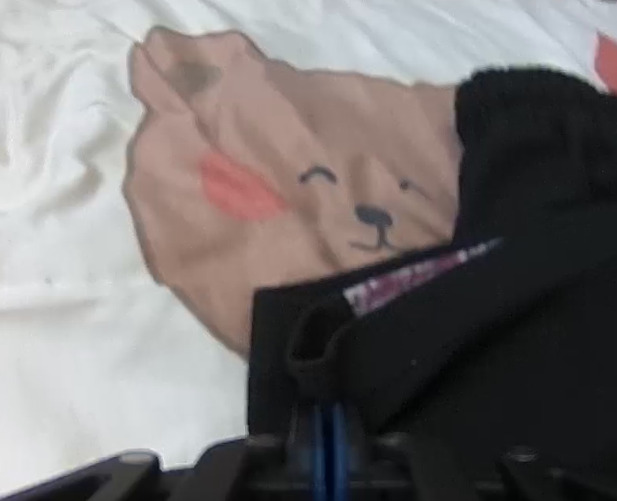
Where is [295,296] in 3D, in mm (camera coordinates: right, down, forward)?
(-4, 14, 175)

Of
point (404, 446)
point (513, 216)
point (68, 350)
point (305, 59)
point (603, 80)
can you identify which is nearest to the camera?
point (404, 446)

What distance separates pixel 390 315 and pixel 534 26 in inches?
11.15

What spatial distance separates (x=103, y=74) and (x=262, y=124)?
77 mm

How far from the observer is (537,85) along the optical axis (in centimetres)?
22.7

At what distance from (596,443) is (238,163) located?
0.161 metres

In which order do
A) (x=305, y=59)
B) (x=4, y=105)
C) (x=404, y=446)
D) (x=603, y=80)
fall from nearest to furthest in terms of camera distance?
(x=404, y=446) < (x=4, y=105) < (x=305, y=59) < (x=603, y=80)

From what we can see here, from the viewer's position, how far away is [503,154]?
0.208 m

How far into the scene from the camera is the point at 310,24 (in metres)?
0.298

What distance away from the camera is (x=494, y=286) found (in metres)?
0.158

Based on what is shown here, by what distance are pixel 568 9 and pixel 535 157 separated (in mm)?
244

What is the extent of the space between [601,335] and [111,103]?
206mm

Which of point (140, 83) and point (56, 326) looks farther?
point (140, 83)

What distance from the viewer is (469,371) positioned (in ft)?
0.494

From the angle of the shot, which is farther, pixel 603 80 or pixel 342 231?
pixel 603 80

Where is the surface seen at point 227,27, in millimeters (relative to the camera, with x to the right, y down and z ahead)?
(-42, -114, 277)

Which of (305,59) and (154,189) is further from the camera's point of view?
(305,59)

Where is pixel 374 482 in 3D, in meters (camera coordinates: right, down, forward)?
(0.012, 0.041, 0.096)

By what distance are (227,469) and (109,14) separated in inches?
9.89

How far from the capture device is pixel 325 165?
0.233 meters

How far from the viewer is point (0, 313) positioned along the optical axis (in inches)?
6.60

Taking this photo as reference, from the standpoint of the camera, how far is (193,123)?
23.0cm

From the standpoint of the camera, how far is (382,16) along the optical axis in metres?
0.315
